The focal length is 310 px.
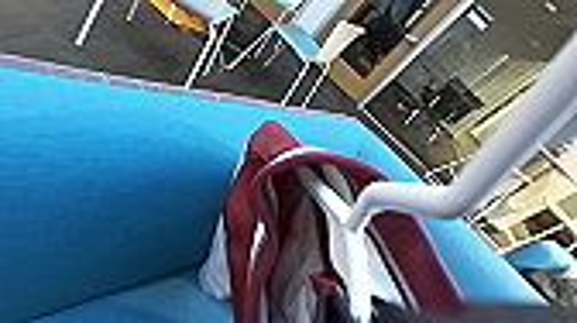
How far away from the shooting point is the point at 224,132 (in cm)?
42.0

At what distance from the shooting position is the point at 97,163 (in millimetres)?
303

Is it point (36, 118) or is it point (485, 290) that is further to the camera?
point (485, 290)

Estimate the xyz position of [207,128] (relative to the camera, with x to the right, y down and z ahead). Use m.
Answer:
(-0.099, -0.053, 0.396)

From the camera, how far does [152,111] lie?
33.8 cm

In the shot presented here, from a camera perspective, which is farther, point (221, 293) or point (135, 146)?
point (221, 293)

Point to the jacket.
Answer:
(283,231)

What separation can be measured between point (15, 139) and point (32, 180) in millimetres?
39

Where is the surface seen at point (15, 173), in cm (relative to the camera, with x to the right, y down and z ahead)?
(-22.6, 0.3, 25.6)

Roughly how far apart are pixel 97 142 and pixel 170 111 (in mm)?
86

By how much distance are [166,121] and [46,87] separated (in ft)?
0.372

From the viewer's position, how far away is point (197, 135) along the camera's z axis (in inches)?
15.15

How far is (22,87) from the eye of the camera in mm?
249

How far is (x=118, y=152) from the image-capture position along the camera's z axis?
31.5 cm

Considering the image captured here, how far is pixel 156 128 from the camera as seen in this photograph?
341mm

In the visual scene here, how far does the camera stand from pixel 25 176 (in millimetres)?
262

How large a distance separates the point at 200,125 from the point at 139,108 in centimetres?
8.0
